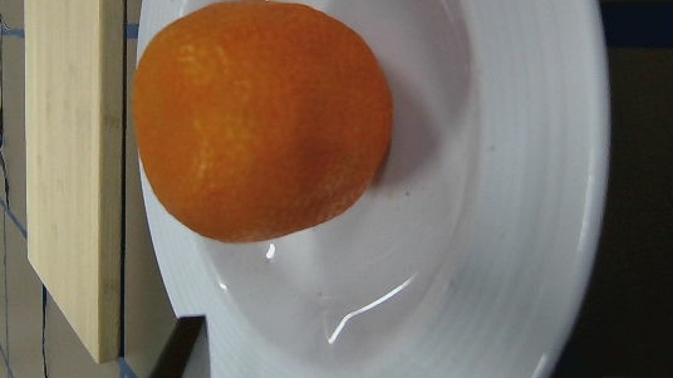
What does the orange measure across? (in cm) A rough figure will do. Digits only. 7
What's the depth to the orange? (in cm) A rough figure will do. Digits only. 14
